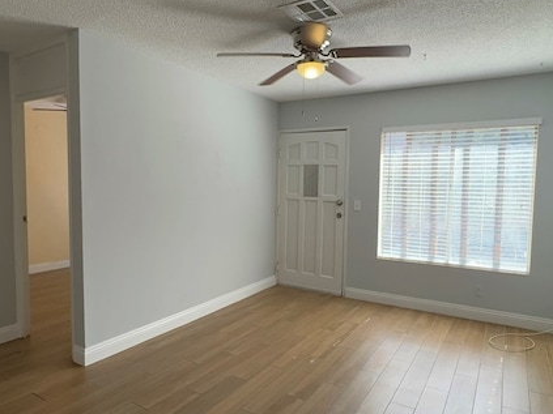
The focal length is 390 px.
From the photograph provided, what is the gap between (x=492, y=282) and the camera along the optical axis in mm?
3963

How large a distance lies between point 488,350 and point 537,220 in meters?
1.36

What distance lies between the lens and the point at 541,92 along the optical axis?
12.0 feet

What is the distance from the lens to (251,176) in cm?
476

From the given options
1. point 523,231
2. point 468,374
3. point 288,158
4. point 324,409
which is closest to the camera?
point 324,409

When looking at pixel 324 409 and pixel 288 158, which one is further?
pixel 288 158

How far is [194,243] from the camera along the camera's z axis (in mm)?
3933

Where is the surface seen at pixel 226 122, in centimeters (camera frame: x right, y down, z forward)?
(-55, -94, 428)

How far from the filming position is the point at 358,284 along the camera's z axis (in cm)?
468

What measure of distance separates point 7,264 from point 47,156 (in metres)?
3.22

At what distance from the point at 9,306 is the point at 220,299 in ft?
6.40

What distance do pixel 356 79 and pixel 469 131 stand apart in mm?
1799

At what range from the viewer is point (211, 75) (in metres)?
3.90

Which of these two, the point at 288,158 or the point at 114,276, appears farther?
the point at 288,158

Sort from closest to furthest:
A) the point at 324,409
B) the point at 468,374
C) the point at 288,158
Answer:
the point at 324,409 → the point at 468,374 → the point at 288,158

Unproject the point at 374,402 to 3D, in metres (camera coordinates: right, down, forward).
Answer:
(0.63, 1.26, 2.48)

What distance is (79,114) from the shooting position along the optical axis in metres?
2.81

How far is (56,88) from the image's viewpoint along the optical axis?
300cm

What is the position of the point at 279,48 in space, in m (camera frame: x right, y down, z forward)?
(0.02, -1.25, 3.07)

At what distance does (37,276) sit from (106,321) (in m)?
3.36

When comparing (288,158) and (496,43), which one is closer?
(496,43)

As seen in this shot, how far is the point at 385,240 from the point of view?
14.9 ft

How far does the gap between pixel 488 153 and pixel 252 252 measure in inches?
111
